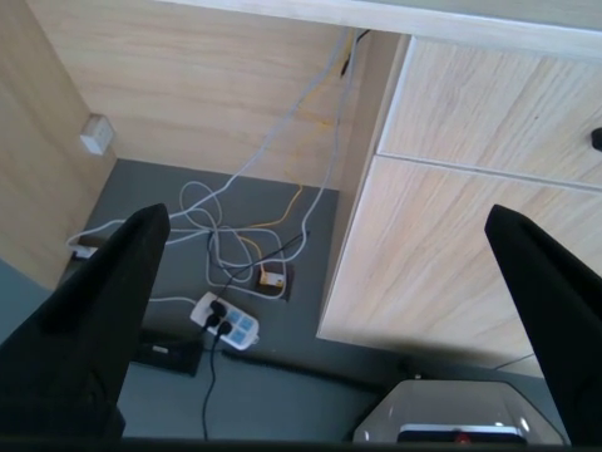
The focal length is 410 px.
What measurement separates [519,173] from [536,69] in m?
0.117

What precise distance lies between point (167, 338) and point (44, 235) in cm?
37.6

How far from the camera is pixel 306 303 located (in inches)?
42.14

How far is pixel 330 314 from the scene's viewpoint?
809 mm

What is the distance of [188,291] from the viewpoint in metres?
1.064

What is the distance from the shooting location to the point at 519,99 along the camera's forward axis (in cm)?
30.4

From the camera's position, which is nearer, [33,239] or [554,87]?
[554,87]

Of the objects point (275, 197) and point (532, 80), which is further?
point (275, 197)

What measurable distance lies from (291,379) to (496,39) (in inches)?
34.56

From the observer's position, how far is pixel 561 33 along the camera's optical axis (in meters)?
0.257

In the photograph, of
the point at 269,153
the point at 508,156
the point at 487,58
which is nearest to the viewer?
the point at 487,58

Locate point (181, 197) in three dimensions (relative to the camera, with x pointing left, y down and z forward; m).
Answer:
(0.334, -0.079, 1.181)

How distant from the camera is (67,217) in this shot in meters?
1.057

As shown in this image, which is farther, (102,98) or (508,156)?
(102,98)

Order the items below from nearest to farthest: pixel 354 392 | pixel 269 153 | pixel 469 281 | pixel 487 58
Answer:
pixel 487 58, pixel 469 281, pixel 354 392, pixel 269 153

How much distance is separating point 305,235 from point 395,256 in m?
0.611

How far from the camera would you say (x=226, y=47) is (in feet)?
2.799

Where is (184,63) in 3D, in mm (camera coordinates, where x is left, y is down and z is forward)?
(247, -348, 903)

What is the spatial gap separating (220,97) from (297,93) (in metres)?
0.185

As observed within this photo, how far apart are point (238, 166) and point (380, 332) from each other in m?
0.605

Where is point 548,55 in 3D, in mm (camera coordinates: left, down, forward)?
(-160, -110, 271)

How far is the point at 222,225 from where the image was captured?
114.9 centimetres

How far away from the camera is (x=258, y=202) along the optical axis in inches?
46.60
